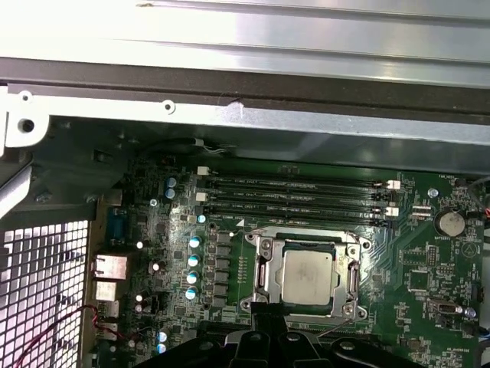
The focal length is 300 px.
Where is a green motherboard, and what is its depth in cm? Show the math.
Pixel: (373, 248)
Endpoints: (127, 261), (482, 262)
Apparent size = √((482 − 127)² + (262 − 261)²) = 355 px
Real size ≈ 28.4 cm
Depth = focal length × real size / apparent size = 300 × 28.4 / 355 = 24.0 cm
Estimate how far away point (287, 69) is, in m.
0.277
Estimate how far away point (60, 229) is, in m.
0.184
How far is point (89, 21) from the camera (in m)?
0.283
